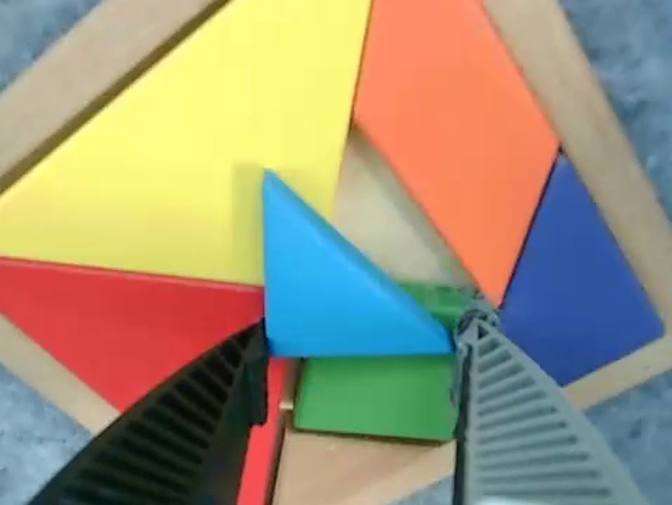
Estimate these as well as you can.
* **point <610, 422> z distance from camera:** 15.3 centimeters.
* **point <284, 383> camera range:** 13.2 centimeters.
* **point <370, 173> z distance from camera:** 11.5 centimeters.
